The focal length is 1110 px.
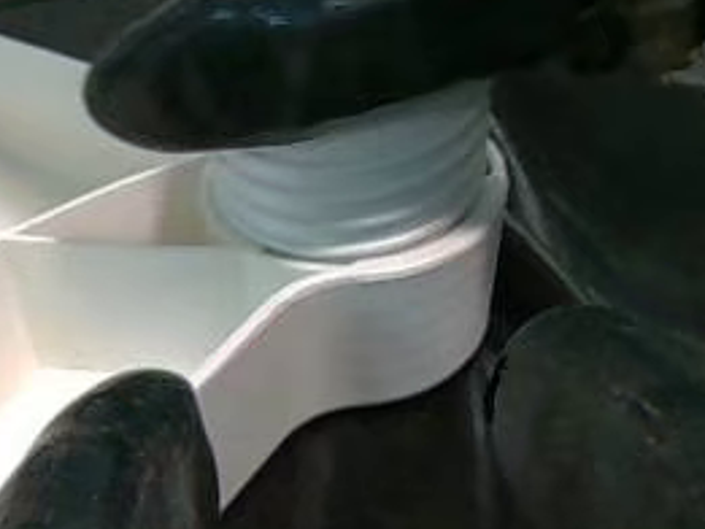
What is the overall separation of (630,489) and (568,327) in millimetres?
22

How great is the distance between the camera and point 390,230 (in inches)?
6.81

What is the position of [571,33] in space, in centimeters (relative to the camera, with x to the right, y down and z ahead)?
(2.9, -3.1, 15.1)

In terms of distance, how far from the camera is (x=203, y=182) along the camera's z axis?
18.3 centimetres

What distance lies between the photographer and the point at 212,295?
17.6 centimetres

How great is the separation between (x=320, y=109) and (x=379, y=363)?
0.173 ft

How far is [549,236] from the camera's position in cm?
22.2

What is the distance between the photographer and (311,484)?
174 millimetres

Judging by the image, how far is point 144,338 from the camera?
178 mm

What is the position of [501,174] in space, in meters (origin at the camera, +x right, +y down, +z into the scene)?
(0.025, -0.015, 0.190)

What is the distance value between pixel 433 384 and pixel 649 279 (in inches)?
2.04

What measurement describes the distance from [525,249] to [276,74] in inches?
3.53

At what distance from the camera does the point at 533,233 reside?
8.77 inches

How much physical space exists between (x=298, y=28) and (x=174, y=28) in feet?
0.059

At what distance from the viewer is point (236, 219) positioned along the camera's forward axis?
0.179 metres

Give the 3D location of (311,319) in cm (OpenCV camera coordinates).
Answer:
(-0.6, 0.9, 17.0)

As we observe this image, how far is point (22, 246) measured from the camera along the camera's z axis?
0.175 m
